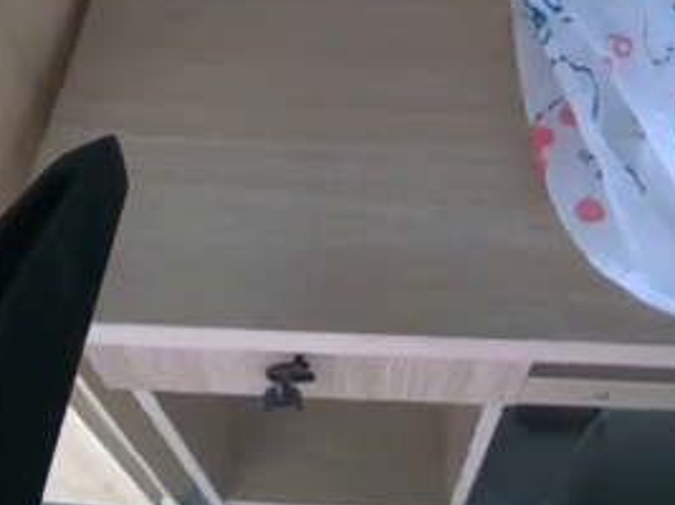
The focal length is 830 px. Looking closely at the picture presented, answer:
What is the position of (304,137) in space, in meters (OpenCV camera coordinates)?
(-0.023, -0.073, 0.531)

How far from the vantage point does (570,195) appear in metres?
0.460

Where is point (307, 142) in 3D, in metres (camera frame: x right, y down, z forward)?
(-0.021, -0.069, 0.528)

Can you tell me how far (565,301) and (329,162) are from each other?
0.163m

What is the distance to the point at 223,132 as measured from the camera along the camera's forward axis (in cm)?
53.4

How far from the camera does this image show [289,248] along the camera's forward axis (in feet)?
1.608

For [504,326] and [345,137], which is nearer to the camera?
[504,326]

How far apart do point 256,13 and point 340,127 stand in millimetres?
119

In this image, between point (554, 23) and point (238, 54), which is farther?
point (238, 54)

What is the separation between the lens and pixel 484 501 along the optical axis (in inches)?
43.21

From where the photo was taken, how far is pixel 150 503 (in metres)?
1.003

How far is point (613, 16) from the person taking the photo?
1.447 feet

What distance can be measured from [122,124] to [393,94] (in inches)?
6.89

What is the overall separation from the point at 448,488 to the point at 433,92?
0.570m

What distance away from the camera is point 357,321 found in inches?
18.31

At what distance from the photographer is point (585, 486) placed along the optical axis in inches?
43.47

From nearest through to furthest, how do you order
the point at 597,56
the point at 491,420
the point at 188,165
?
the point at 597,56 < the point at 188,165 < the point at 491,420

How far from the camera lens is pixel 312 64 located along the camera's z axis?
562 millimetres

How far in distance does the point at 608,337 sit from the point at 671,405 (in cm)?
16.0

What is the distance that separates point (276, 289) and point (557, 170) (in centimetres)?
17.1

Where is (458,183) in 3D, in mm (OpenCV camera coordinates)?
(72, -43, 512)

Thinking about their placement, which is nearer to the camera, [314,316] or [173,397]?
[314,316]

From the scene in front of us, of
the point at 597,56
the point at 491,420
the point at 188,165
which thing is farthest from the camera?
the point at 491,420
